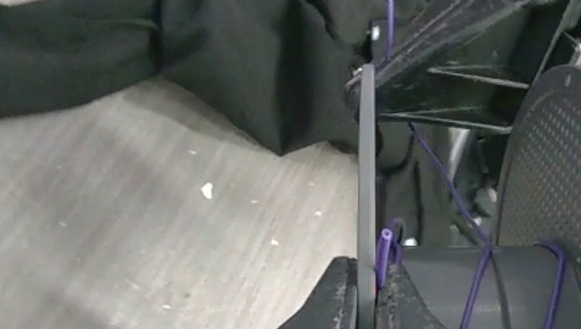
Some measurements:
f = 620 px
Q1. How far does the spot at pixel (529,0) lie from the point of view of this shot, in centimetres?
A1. 23.7 centimetres

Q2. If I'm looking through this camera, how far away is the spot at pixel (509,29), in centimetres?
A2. 25.6 centimetres

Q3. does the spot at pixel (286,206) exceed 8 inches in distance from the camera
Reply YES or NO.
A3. YES

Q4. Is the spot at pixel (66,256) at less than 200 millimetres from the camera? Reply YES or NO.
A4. NO

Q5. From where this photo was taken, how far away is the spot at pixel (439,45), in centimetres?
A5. 24.8 centimetres

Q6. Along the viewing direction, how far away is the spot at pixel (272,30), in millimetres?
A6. 484 millimetres

